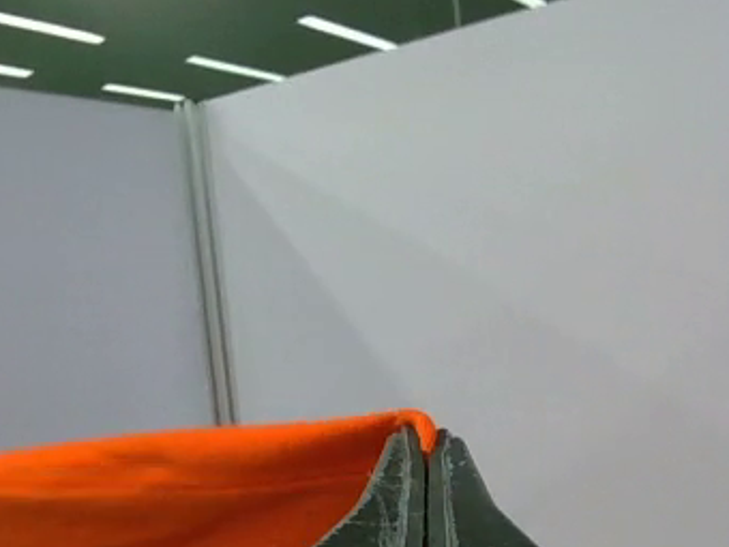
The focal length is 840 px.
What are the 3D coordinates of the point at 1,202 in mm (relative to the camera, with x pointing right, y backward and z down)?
(-433, -1053, -83)

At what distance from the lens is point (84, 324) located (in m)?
1.116

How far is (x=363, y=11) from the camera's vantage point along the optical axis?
2.927 meters

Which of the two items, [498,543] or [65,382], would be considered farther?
[65,382]

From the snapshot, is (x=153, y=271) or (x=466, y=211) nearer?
(x=466, y=211)

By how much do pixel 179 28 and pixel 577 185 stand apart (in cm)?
245.9

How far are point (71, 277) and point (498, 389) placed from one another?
56.3 centimetres

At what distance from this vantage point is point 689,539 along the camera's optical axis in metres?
0.842

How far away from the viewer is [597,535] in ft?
2.974

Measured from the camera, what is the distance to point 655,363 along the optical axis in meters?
0.864

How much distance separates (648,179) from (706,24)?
0.161 metres

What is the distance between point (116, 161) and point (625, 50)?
68.6cm

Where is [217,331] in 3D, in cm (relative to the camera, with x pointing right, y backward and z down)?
(-21.4, -125.5, 8.7)

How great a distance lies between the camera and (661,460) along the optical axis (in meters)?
0.860

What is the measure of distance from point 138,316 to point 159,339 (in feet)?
0.155

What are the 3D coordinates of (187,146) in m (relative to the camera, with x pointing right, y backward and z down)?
(-0.255, -1.267, -0.182)

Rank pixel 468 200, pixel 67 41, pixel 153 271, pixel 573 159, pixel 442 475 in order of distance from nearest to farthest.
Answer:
pixel 442 475 → pixel 573 159 → pixel 468 200 → pixel 153 271 → pixel 67 41

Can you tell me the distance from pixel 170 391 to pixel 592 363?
60.8 centimetres

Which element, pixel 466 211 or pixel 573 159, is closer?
pixel 573 159

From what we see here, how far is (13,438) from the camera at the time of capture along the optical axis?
3.363 ft

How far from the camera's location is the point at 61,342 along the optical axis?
1089 millimetres

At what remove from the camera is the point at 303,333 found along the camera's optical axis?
45.81 inches

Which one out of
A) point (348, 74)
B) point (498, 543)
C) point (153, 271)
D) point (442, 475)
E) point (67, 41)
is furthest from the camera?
point (67, 41)
